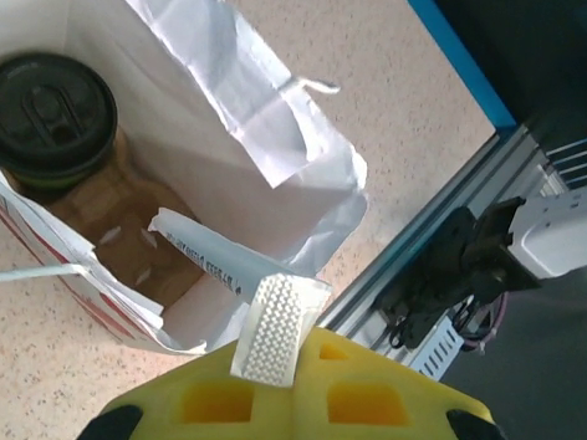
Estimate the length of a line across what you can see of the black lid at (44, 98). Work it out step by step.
Physical span: about 8.2 cm
Opposite edges: (44, 54), (44, 177)
Span in pixels = 177 - 54 = 123 px
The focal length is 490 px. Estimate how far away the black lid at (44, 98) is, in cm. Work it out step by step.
Depth = focal length * physical span / span in pixels = 490 * 8.2 / 123 = 32.7 cm
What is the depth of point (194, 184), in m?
0.39
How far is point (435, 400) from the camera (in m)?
0.06
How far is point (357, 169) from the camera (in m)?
0.24
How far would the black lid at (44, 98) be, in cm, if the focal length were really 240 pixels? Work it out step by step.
Depth = focal length * physical span / span in pixels = 240 * 8.2 / 123 = 16.0 cm
